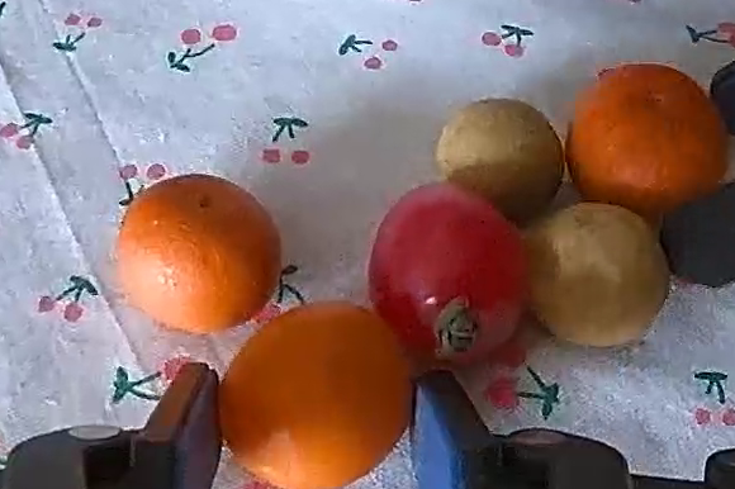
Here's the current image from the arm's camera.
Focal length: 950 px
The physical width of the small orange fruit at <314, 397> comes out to 32 mm.
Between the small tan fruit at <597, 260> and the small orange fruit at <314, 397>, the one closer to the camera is the small orange fruit.
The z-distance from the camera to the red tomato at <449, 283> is 157 mm.
